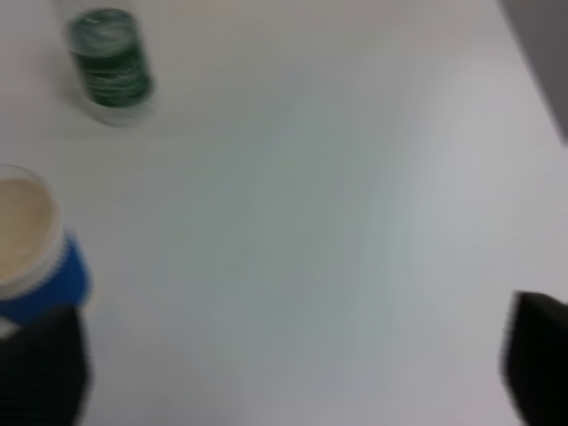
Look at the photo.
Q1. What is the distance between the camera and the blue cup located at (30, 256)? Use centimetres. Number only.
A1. 28.6

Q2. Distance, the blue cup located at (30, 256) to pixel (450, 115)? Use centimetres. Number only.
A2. 36.4

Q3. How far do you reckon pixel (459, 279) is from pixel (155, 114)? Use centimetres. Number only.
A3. 27.8

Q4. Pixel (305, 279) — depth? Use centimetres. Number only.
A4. 37.4

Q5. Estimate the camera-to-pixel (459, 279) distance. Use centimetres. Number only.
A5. 38.3

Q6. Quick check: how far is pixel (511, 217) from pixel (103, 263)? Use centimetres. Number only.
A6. 30.3

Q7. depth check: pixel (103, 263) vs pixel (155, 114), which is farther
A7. pixel (155, 114)

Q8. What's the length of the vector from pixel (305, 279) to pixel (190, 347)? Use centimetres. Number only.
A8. 9.0

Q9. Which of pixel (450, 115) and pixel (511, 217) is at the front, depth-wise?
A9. pixel (511, 217)

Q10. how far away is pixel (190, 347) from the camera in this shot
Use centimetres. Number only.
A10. 33.7

